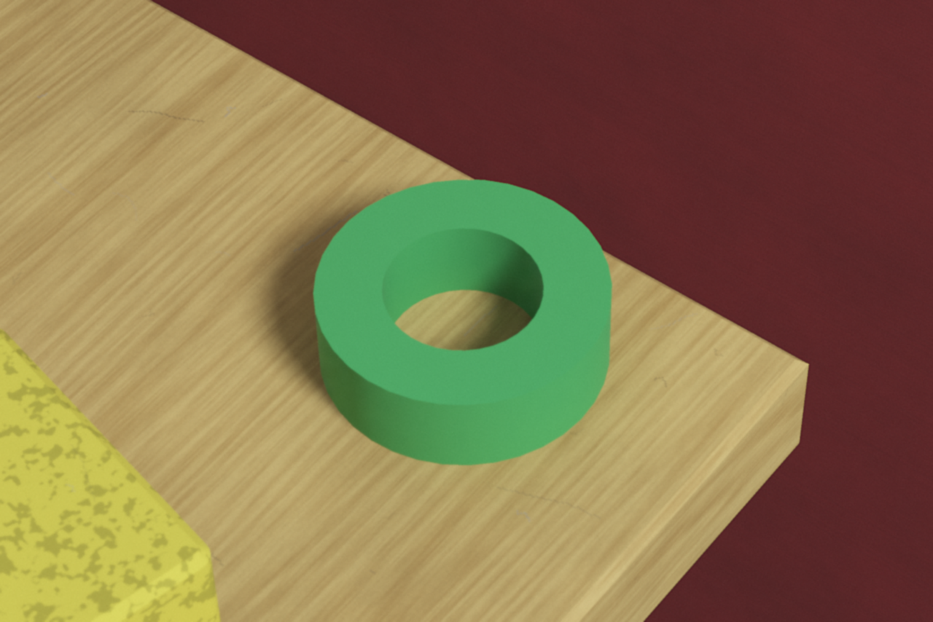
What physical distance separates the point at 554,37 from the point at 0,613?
58.6 centimetres

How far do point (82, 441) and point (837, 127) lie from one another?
1.665 ft

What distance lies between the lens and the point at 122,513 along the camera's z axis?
484 millimetres

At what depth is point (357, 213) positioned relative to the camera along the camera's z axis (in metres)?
0.583

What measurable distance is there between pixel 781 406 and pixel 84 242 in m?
0.150

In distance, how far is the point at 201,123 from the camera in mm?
601

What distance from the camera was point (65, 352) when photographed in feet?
1.835

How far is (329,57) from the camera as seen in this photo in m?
1.130

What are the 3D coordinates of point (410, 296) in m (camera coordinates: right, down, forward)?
(-0.011, -0.003, 0.563)

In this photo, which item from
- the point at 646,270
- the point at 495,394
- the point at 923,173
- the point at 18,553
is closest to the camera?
the point at 18,553

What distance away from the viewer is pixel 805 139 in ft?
3.178

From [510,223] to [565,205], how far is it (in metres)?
0.536

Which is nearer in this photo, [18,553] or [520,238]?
[18,553]

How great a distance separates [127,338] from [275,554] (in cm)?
6.3

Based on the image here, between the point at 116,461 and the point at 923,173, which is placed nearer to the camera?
the point at 116,461

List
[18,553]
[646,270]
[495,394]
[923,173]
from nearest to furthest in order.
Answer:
[18,553] < [495,394] < [923,173] < [646,270]

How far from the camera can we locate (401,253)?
1.807ft

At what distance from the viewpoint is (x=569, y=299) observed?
541 mm

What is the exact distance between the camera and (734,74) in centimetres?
97.1

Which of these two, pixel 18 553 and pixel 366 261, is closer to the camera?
pixel 18 553

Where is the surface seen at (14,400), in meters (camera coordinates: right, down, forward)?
(-0.082, 0.016, 0.501)

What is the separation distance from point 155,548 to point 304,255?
0.368ft

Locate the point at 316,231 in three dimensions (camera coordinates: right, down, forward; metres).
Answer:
(-0.032, -0.017, 0.580)
